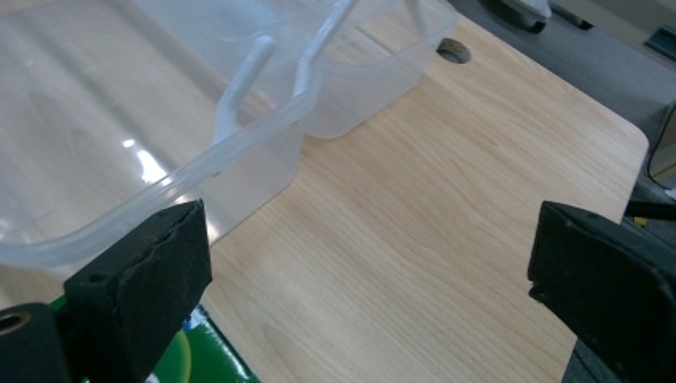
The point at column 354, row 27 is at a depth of 41.5 cm.
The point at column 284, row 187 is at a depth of 28.4 cm.
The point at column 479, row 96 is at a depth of 39.3 cm.
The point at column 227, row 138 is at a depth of 17.6 cm.
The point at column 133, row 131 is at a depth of 28.9 cm.
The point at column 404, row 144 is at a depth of 33.4 cm.
